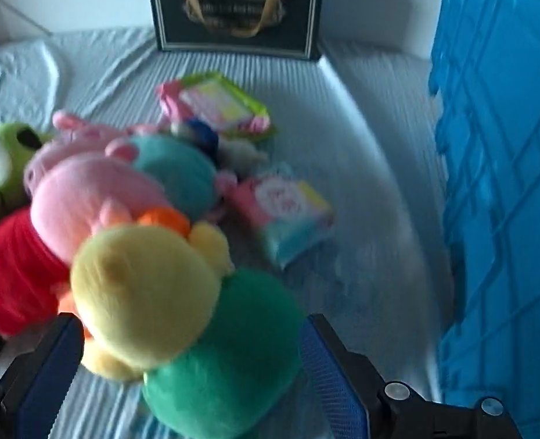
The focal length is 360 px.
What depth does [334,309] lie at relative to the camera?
0.326 meters

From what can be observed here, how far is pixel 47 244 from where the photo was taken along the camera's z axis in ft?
0.746

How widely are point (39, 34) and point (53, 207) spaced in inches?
28.41

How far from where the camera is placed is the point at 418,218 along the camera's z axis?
0.395 m

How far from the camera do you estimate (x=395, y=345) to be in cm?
30.8

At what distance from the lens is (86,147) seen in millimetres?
296

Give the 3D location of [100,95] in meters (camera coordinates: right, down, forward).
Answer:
(-0.265, -0.205, 0.506)

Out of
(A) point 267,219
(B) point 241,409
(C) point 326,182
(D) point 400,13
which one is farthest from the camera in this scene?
(D) point 400,13

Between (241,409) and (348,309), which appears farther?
(348,309)

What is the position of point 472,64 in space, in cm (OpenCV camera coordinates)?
(18.4, -13.0, 25.5)

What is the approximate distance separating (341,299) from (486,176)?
175mm

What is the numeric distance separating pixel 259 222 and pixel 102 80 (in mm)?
418

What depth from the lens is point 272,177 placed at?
0.350 meters

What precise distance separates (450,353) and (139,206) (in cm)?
24.9

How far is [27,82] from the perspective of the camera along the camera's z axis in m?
0.526

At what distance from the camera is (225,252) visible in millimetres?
240

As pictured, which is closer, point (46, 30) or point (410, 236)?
point (410, 236)

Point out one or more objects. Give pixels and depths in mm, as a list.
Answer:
- yellow-and-green plush (194, 326): 195 mm
